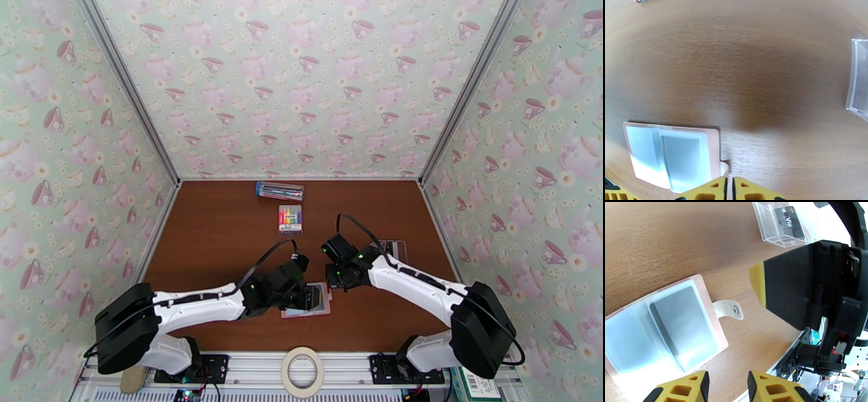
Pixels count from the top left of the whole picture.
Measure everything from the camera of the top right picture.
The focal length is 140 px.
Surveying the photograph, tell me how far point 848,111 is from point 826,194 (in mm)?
142

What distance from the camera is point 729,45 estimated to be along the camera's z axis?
0.449 ft

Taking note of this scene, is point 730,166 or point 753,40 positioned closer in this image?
point 753,40

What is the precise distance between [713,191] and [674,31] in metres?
0.172

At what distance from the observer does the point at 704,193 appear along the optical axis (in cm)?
6.5

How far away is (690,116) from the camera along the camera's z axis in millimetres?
153

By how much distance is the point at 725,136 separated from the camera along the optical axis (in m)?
0.152

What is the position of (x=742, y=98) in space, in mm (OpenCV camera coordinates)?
(9, -11, 144)

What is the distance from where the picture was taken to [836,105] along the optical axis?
134 mm

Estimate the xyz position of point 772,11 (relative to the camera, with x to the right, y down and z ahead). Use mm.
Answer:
(45, -114, 125)

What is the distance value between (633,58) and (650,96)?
0.229ft

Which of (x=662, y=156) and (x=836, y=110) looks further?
(x=662, y=156)

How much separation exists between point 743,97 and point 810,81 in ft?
0.257

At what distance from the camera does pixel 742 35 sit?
13.4cm

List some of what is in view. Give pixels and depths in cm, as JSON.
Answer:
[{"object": "card holder", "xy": [713, 148], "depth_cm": 15.1}]

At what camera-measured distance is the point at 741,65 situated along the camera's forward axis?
0.139 metres

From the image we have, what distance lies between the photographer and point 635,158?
0.562ft

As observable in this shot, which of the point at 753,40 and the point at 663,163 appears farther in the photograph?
the point at 663,163
